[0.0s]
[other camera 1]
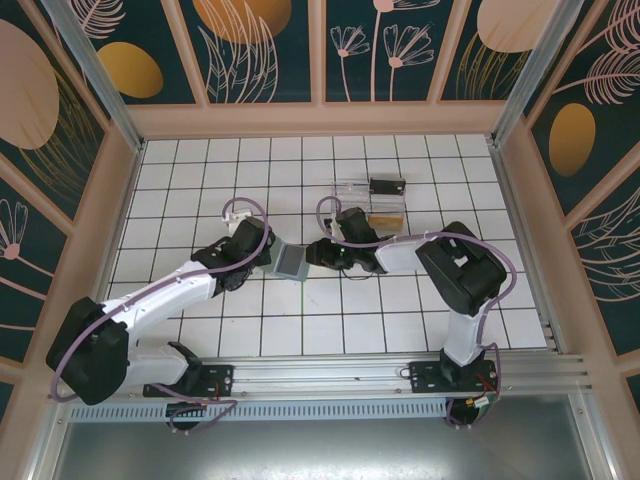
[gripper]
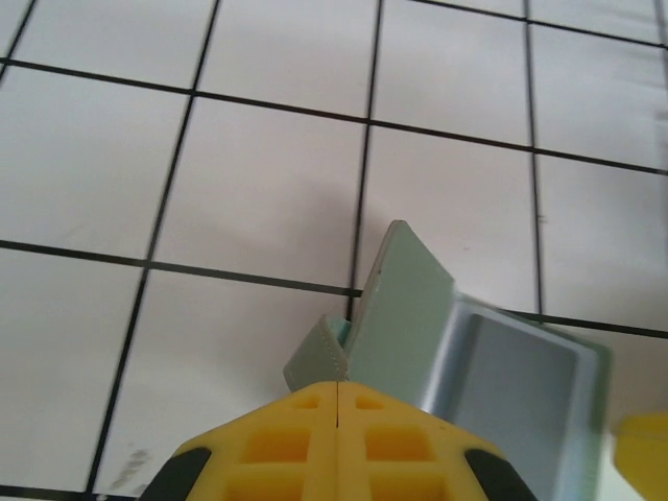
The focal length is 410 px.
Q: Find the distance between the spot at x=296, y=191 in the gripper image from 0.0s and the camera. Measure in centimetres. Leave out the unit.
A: 21.7
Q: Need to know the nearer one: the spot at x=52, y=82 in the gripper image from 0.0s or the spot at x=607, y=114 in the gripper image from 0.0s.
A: spot at x=52, y=82 in the gripper image from 0.0s
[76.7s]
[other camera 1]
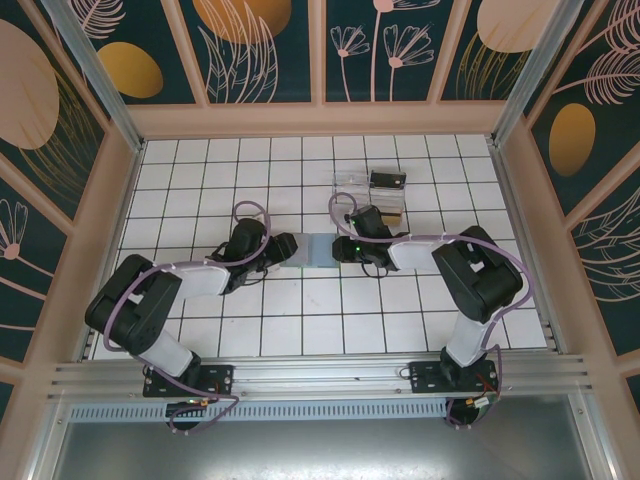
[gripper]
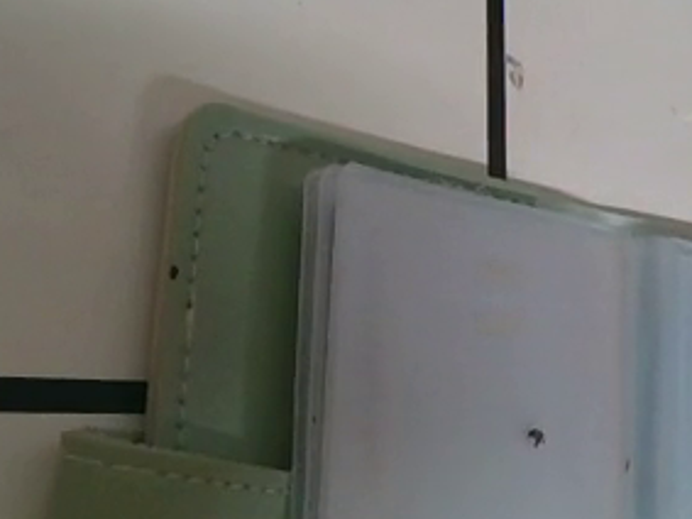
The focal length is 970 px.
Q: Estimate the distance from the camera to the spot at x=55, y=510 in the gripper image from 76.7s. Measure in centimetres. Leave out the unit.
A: 11.7
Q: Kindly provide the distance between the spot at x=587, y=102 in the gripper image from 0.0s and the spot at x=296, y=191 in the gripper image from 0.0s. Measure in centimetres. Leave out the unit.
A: 19.4
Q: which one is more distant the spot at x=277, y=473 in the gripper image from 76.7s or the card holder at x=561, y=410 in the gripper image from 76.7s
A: card holder at x=561, y=410 in the gripper image from 76.7s
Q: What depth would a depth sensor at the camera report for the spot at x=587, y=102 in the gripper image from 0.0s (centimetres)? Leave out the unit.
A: 25.8
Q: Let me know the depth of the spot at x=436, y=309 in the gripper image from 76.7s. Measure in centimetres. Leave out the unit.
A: 13.5
